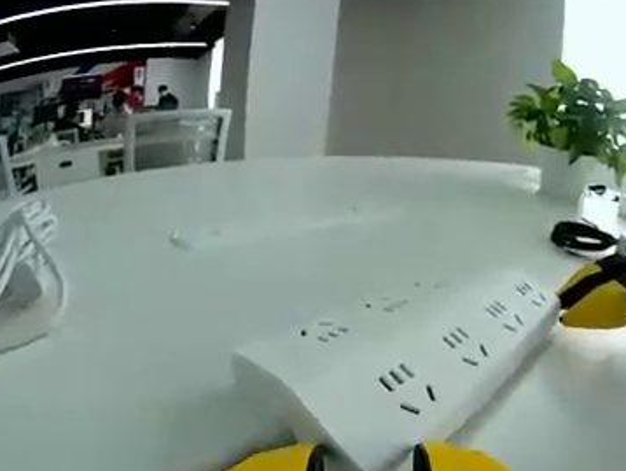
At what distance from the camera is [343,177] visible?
0.706m

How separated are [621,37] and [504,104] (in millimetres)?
1025

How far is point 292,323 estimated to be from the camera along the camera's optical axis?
0.746 feet

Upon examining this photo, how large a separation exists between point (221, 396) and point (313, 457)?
0.087 m

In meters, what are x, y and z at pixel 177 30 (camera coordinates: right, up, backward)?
(-2.081, 3.043, -4.621)

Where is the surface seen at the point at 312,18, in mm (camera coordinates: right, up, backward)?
(-62, 1825, -2726)

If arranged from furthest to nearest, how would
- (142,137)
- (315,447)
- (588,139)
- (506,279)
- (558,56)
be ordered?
(558,56) > (142,137) > (588,139) > (506,279) > (315,447)

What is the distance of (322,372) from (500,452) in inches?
3.68

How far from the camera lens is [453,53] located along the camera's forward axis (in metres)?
2.512

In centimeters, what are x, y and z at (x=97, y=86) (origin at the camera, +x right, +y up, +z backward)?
(-312.5, 216.1, -431.7)

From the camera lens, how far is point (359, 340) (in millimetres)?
143

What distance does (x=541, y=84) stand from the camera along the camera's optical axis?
197.8cm

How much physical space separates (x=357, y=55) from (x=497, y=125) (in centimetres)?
169.0

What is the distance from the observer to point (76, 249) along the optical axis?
1.055ft

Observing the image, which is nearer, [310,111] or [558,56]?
[558,56]

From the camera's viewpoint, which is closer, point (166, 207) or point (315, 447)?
point (315, 447)

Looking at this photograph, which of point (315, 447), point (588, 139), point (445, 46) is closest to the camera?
point (315, 447)

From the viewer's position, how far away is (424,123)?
288.1 centimetres

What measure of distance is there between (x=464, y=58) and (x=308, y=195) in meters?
2.568

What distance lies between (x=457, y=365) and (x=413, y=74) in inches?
125.16

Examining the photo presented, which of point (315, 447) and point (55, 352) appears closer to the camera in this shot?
point (315, 447)

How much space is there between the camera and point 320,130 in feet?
10.350

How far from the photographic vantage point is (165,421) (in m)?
0.145
